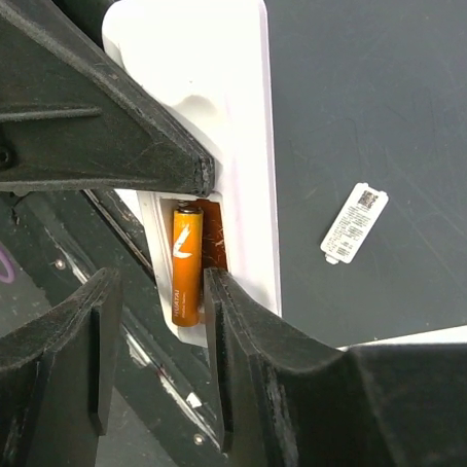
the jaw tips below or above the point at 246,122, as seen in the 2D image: below
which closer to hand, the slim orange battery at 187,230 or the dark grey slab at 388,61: the slim orange battery
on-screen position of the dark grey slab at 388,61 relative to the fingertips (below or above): above
